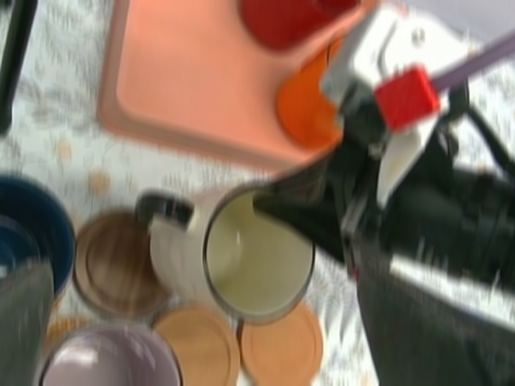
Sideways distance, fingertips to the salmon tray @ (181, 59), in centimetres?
left: 2.7 cm

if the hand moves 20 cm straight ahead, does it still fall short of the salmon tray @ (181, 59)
yes

